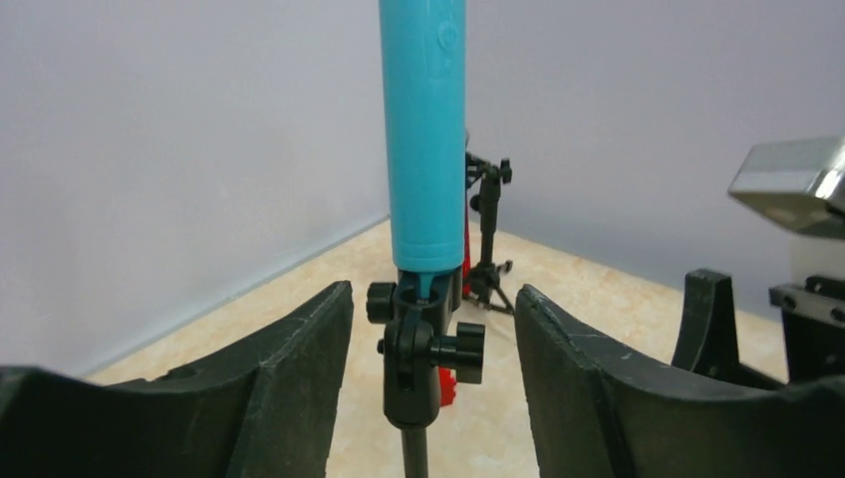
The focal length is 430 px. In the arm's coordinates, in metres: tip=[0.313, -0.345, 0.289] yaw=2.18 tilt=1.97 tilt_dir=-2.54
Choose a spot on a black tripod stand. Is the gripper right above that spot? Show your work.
Black tripod stand: at (485, 274)
Going straight down, the gripper lands at: (430, 323)
Offset right in the image ≈ 0.061 m
Offset up in the image ≈ 0.325 m
Image right, in the arm's axes = (cos(yaw), sin(yaw)) = (cos(2.18), sin(2.18)) = (-0.572, 0.820)
Image up, in the arm's axes = (-sin(yaw), cos(yaw)) = (-0.820, -0.572)
Move = offset right × image right + offset up × image up = 0.061 × (-0.572, 0.820) + 0.325 × (-0.820, -0.572) = (-0.301, -0.136) m
Goal = tip + move = (0.313, -0.345) + (-0.301, -0.136) = (0.012, -0.481) m
Distance to move = √((-0.301)² + (-0.136)²) = 0.330 m
Lined up (within 0.02 m)? 0.330 ≥ 0.02, so no
